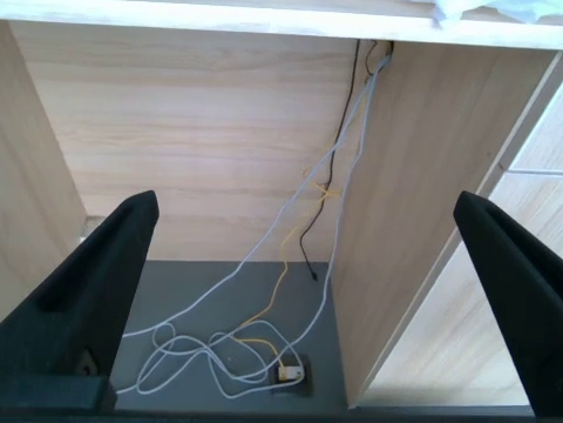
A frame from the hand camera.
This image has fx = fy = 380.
Prompt: Of the point at (x=340, y=328) and the point at (x=205, y=99), is the latter farther from the camera?
Response: No.

Prompt: What's the camera depth reading for the point at (x=228, y=342)?
Response: 44 inches.

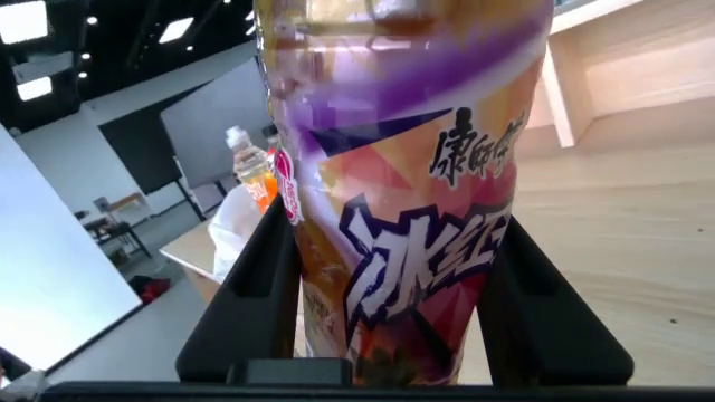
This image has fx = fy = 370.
Prompt: Of the point at (x=675, y=126) and the point at (x=445, y=313), is the latter farther from the camera?
Response: No.

Prompt: What's the camera depth reading for the point at (x=646, y=322)?
Response: 10 inches.

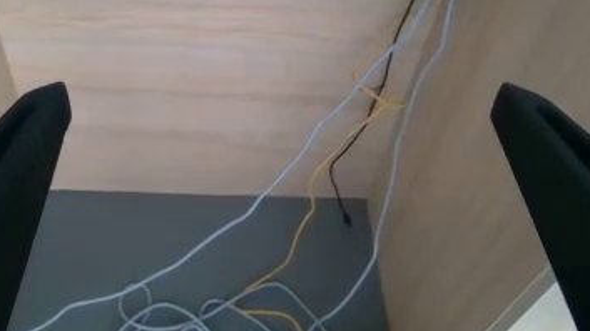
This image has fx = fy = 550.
Prompt: Of the point at (x=271, y=256) and the point at (x=305, y=29), is the latter farther from the camera?
Response: No.

Prompt: What's the camera depth reading for the point at (x=137, y=246)?
Response: 46 inches.

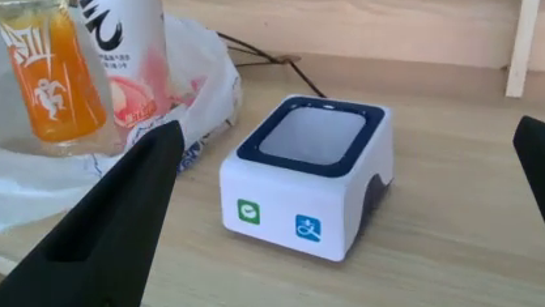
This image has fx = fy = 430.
Prompt: Of the point at (x=8, y=156) and the point at (x=350, y=54), is the latter farther from the camera?
Response: Yes.

Prompt: What's the camera depth reading for the point at (x=192, y=56)?
Response: 21 inches.

